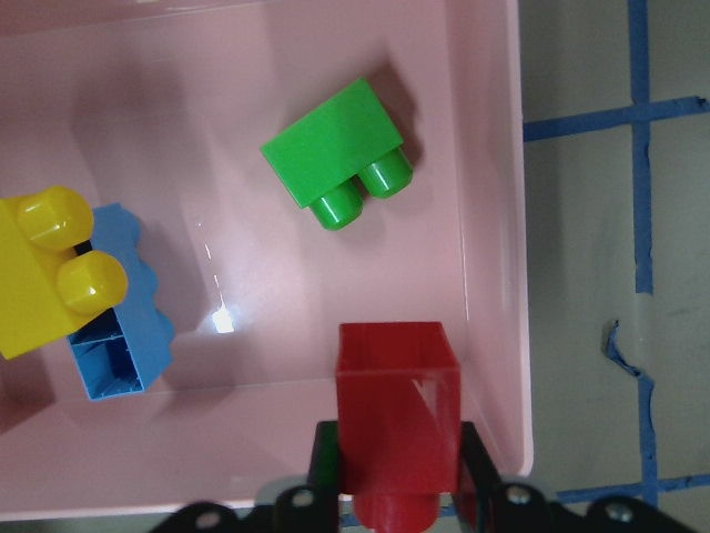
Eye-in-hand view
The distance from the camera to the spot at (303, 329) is 0.317 metres.
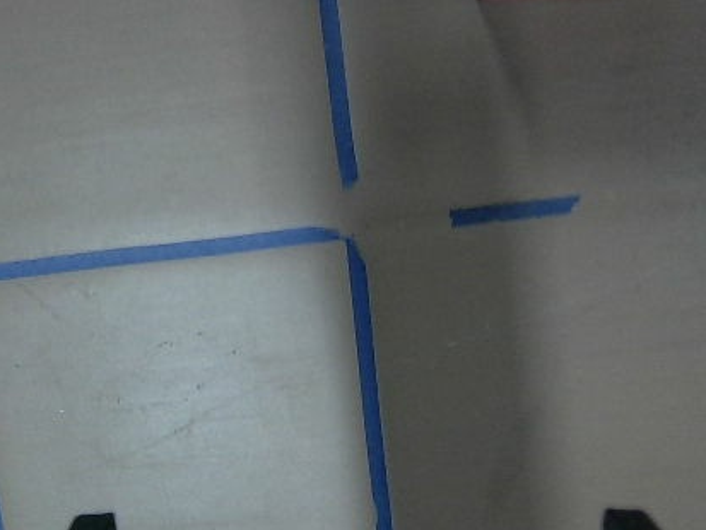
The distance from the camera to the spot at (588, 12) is 0.438 metres.
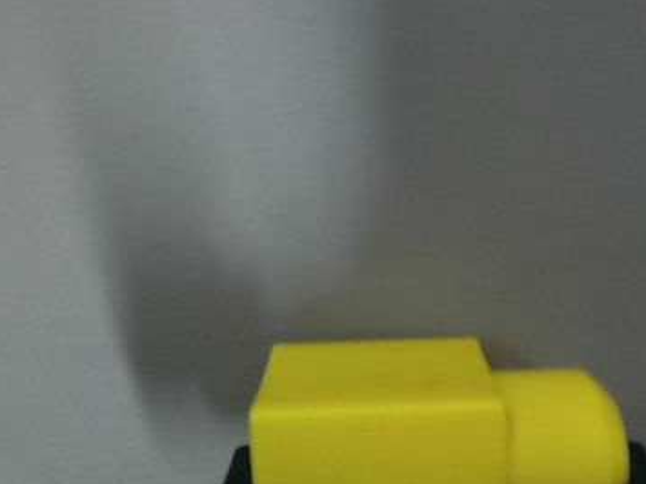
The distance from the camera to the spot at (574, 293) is 0.149 metres.
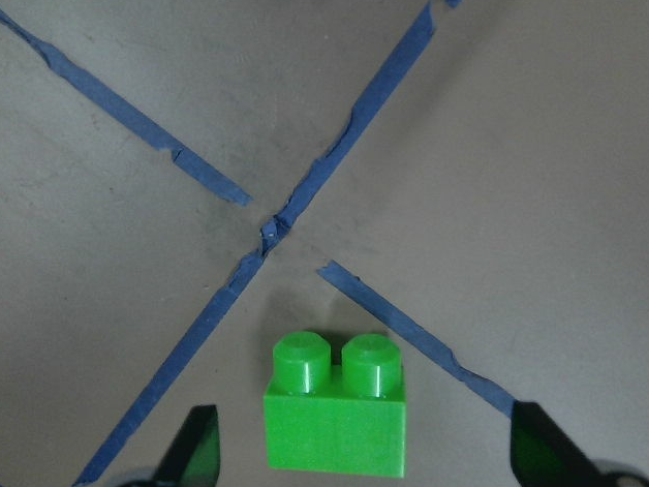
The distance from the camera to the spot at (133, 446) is 0.265 metres.
